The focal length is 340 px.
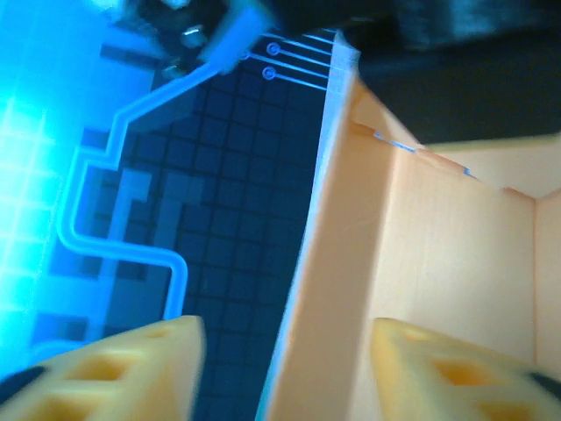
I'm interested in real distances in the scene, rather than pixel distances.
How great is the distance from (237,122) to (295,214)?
0.472 feet

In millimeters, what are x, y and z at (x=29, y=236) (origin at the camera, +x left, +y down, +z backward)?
(282, 30, -379)

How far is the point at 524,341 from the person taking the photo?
0.478 ft

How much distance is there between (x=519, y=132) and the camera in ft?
0.30

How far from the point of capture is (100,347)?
7.2 cm

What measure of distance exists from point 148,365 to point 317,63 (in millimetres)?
493

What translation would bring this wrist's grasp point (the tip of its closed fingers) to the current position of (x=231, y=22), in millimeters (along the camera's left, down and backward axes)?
(15, -88, -4)

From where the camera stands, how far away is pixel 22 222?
379 millimetres

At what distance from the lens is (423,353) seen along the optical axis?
0.07m

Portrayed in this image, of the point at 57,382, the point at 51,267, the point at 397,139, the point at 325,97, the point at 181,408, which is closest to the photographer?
the point at 57,382

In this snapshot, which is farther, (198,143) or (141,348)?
(198,143)

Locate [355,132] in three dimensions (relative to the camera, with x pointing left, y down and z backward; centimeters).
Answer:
(-3.1, -3.2, -14.0)

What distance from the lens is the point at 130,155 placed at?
1.356 ft

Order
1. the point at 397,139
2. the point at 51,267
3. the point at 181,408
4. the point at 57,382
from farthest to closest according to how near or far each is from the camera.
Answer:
the point at 51,267, the point at 397,139, the point at 181,408, the point at 57,382

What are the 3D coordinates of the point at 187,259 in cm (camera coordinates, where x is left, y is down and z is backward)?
(11.4, 6.0, -41.6)

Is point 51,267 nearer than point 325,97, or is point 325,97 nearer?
point 51,267

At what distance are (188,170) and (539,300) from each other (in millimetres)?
373

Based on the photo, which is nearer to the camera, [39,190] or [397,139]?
[397,139]

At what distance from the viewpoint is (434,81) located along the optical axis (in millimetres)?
81

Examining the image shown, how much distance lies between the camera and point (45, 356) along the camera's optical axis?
371mm

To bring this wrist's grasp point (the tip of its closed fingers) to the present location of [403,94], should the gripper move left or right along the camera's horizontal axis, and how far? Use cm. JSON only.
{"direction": "right", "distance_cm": 3.0}

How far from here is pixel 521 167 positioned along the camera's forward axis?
0.14 meters

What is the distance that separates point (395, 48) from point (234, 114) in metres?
0.39

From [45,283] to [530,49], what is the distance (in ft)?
1.50

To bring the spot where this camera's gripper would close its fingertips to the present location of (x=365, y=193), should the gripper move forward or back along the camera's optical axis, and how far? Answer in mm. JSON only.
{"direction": "forward", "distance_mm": 46}

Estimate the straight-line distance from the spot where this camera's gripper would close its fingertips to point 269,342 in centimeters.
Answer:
36.3

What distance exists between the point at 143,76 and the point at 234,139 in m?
0.14
